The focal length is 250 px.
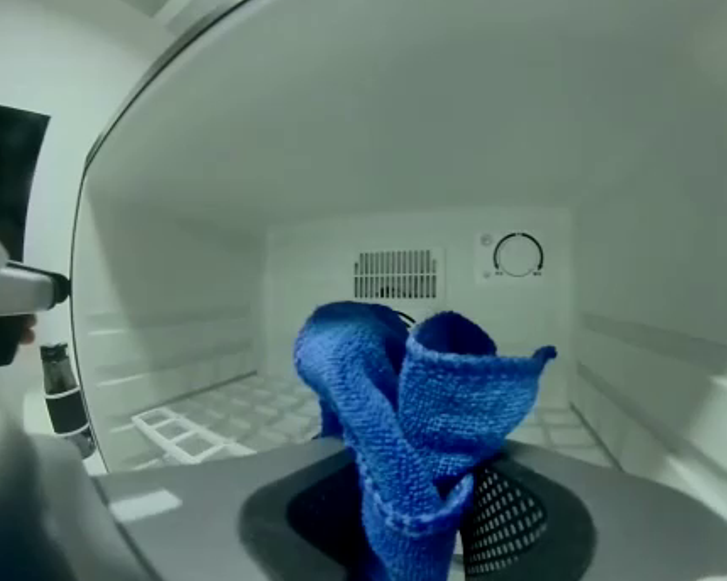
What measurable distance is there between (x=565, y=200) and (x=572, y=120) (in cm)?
11.0

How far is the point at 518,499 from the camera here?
4.9cm

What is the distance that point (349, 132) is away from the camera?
12.6 cm

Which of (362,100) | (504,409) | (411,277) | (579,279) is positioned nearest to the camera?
(504,409)

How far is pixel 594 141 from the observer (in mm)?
85

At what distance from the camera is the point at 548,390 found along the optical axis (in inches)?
7.06

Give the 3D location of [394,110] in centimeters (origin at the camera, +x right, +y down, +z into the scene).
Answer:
(1.1, -8.3, 10.5)

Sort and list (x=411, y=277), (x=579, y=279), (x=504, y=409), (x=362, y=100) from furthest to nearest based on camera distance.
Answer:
(x=411, y=277) > (x=579, y=279) > (x=362, y=100) > (x=504, y=409)

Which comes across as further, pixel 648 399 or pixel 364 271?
pixel 364 271

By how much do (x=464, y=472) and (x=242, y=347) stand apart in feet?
0.962

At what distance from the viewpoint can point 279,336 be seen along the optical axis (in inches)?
12.51

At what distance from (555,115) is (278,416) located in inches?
10.77

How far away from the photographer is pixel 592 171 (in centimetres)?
11.0

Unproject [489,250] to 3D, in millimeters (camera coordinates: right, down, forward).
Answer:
(112, -38, 211)

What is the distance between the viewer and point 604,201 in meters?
0.119

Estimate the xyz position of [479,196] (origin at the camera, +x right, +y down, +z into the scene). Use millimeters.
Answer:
(93, -80, 192)

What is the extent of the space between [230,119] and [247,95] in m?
0.021

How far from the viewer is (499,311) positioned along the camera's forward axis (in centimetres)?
20.5

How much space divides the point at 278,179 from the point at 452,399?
189 mm

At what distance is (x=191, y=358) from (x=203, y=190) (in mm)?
159

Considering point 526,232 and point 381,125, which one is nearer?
point 381,125

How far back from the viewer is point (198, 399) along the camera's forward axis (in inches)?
9.27

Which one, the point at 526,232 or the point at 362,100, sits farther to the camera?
the point at 526,232
